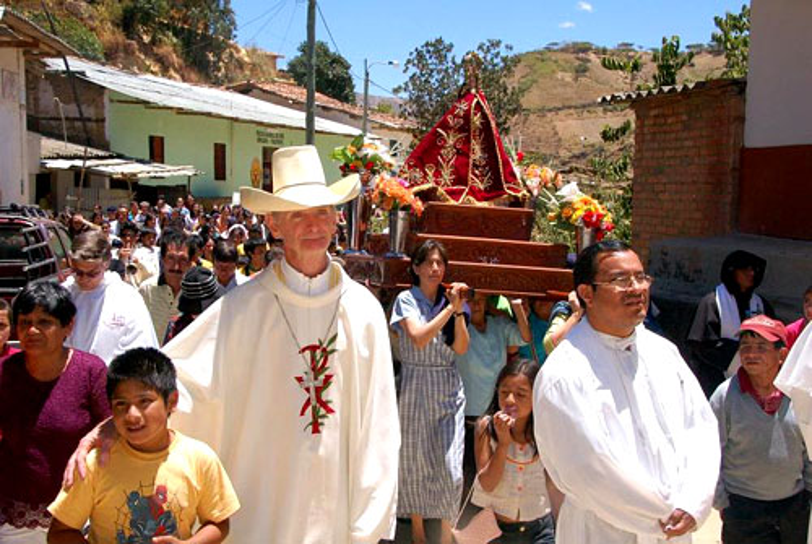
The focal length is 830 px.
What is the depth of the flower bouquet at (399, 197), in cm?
578.5
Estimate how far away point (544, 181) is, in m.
6.414
